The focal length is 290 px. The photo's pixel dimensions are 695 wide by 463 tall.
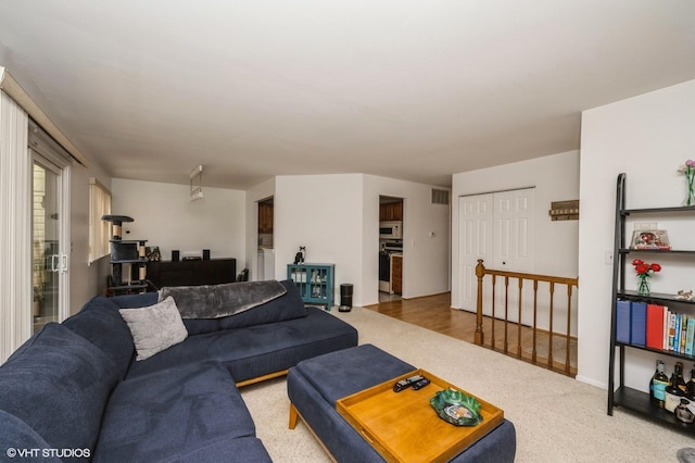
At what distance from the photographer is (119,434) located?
1255mm

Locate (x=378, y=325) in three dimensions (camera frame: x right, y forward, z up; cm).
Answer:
(45, 412, -136)

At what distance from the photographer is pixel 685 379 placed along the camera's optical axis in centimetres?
216

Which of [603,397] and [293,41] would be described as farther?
[603,397]

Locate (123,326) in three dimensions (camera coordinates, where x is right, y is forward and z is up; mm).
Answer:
(-1651, 2102, -700)

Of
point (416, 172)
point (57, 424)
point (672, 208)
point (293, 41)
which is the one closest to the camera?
point (57, 424)

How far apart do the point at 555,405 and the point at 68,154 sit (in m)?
5.23

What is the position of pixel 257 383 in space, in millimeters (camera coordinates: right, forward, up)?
(-794, 2531, -1343)

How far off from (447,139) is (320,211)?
2.75 m

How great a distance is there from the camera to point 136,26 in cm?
156

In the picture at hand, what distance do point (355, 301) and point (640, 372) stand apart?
369cm

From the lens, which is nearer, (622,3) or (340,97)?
(622,3)

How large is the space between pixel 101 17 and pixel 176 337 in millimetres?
2171

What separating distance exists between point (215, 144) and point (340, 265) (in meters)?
2.91

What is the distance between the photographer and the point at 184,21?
1515 millimetres

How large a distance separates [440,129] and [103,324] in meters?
3.34

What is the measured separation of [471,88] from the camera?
2197 millimetres

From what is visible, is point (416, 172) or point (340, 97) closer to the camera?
point (340, 97)

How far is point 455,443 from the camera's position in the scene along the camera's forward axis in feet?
4.10

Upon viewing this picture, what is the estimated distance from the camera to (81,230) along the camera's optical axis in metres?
3.79

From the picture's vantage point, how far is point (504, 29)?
61.7 inches

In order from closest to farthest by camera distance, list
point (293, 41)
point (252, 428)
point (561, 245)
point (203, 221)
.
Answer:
point (252, 428) < point (293, 41) < point (561, 245) < point (203, 221)

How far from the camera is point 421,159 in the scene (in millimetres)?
4238
